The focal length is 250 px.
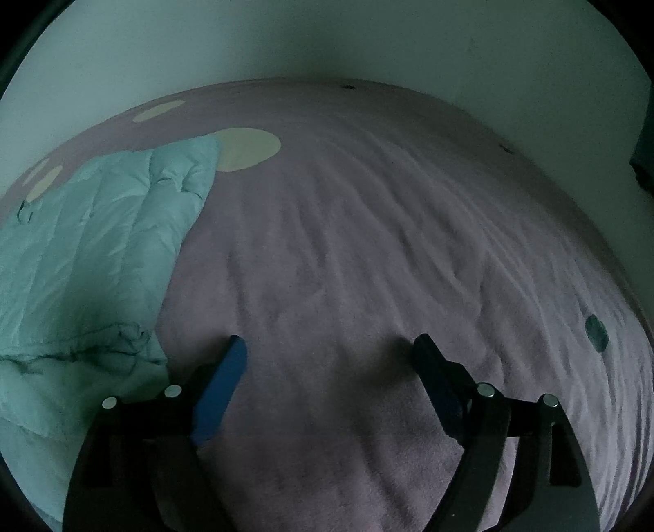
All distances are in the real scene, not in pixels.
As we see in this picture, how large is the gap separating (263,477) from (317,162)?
0.723 feet

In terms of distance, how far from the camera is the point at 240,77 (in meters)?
0.40

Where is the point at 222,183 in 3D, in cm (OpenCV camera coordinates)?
(-8.4, -7.1, 17.4)

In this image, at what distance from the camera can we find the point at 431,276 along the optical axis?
139 mm

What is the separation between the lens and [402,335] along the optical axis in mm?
115

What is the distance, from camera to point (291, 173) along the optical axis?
0.620 feet

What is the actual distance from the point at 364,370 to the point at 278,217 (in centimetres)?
10.5

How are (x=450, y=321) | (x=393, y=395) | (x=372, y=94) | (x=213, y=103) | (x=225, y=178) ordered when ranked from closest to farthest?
(x=393, y=395), (x=450, y=321), (x=225, y=178), (x=213, y=103), (x=372, y=94)

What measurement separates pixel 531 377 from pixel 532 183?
1.074ft

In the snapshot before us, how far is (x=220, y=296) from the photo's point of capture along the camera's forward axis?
0.383 feet

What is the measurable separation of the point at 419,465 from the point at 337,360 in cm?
6.1

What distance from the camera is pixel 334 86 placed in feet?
1.29

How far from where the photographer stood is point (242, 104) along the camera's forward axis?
0.962 feet

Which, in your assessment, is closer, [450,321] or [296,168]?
[450,321]

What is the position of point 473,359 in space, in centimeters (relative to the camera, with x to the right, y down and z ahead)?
(7.4, 4.4, 10.8)

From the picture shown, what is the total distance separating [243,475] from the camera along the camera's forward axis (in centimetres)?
7.0

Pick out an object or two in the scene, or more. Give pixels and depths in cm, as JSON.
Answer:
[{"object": "mauve bedspread", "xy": [368, 245], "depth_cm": 14.9}]

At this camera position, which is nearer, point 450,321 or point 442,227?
point 450,321
